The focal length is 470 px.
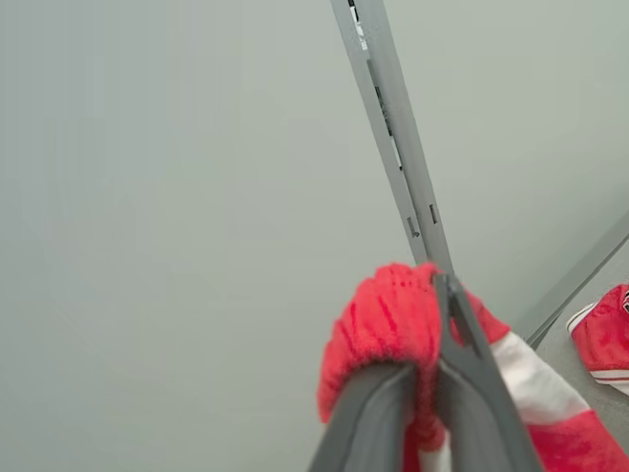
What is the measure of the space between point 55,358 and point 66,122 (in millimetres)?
232

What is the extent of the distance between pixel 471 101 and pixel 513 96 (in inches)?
4.95

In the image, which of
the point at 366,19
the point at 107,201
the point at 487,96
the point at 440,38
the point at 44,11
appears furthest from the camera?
the point at 487,96

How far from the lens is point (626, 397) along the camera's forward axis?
462 mm

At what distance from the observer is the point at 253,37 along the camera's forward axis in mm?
580

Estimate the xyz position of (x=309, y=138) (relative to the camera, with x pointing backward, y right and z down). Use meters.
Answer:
(-0.639, -0.003, -0.130)

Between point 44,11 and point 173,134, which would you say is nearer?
point 44,11

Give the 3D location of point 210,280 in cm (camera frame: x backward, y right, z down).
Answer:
(-58.8, -12.0, 5.4)

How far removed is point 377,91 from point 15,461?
0.621 metres

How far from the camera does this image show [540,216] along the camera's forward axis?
3.100 feet

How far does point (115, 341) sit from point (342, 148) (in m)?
0.368

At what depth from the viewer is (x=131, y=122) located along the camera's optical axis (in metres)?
0.522

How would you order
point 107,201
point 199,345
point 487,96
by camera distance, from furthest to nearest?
point 487,96
point 199,345
point 107,201

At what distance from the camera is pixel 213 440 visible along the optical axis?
61.0 cm

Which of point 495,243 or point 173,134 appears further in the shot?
point 495,243

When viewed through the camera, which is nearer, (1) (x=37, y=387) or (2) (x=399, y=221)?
(1) (x=37, y=387)

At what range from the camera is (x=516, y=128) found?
86.3 cm

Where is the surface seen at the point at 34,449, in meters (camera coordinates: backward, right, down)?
(-0.509, -0.280, 0.216)

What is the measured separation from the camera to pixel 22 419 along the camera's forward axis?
0.501m

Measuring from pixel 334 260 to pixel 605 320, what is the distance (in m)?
0.372

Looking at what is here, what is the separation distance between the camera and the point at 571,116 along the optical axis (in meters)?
0.960

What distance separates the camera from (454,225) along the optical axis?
808mm

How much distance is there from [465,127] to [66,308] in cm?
63.4
